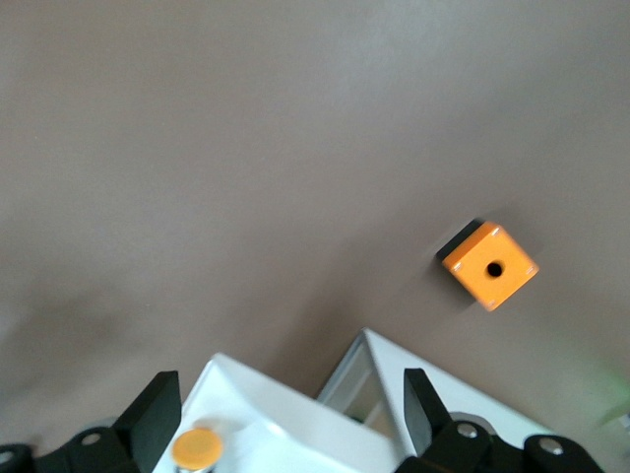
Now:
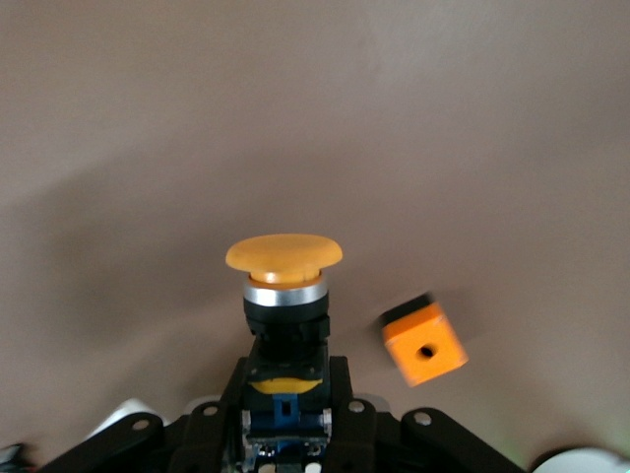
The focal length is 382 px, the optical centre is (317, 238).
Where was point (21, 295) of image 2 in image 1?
[78, 333]
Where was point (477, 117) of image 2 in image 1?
[471, 29]
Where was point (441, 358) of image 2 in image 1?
[512, 271]
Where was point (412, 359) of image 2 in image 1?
[483, 279]
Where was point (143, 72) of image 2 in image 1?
[153, 78]
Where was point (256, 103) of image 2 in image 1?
[262, 77]
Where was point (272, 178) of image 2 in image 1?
[294, 144]
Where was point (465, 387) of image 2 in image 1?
[544, 311]
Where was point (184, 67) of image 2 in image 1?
[189, 62]
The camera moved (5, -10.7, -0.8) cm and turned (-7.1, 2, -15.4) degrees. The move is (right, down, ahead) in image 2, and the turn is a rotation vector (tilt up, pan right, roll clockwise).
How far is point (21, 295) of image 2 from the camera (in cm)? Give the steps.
In image 1: (78, 333)
Lens distortion: small
Corrected for the turn = (78, 333) rotated by (7.1, -2, 15.4) degrees = (52, 217)
Parallax in y = 217 − 295 = -78 px
Pixels from centre = 217 − 238 = -21 px
Depth = (focal length × move down − pixels from centre × move ahead) ÷ parallax = (382 × (-10.7) − (-21) × (-0.8)) ÷ (-78) = (-4087.4 − 16.8) ÷ (-78) = -4104.2 ÷ (-78) = 52.6 cm
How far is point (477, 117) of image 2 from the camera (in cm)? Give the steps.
In image 1: (471, 29)
Lens distortion: small
Corrected for the turn = (471, 29) rotated by (7.1, -2, 15.4) degrees = (525, 19)
Parallax in y = 19 − 117 = -98 px
Pixels from centre = 19 − 238 = -219 px
Depth = (focal length × move down − pixels from centre × move ahead) ÷ parallax = (382 × (-10.7) − (-219) × (-0.8)) ÷ (-98) = (-4087.4 − 175.2) ÷ (-98) = -4262.6 ÷ (-98) = 43.5 cm
